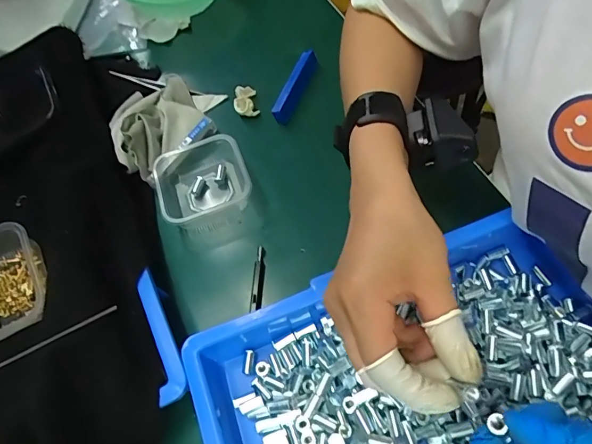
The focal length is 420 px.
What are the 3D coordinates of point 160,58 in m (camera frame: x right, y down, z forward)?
(-0.164, -0.198, 0.512)

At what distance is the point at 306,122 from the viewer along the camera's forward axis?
1.488 feet

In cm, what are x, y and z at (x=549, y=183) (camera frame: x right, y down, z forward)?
(13.2, -2.0, 21.9)

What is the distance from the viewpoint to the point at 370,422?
28.3cm

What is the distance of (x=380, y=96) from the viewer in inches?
12.09

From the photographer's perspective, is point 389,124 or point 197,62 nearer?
point 389,124

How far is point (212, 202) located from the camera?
0.399 metres

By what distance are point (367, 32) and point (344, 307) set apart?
9.83 inches

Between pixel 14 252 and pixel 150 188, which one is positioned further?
pixel 150 188

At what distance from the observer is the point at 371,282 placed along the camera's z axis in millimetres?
211

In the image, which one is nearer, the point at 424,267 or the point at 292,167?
the point at 424,267

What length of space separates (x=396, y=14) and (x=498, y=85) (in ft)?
0.394

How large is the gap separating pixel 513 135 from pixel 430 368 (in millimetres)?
136

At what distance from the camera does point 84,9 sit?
590 millimetres

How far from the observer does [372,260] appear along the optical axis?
0.221 m

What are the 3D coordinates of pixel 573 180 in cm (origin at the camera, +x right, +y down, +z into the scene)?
(13.6, -2.0, 20.7)

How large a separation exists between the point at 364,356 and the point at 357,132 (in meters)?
0.155

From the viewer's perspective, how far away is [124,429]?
28.9 cm

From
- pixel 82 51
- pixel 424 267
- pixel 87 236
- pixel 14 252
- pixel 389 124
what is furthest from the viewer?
pixel 82 51

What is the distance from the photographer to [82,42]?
19.73 inches

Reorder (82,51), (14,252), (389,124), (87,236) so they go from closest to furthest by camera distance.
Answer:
(389,124) < (14,252) < (87,236) < (82,51)

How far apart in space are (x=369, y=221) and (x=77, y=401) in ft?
0.729

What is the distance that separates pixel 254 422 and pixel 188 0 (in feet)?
1.491
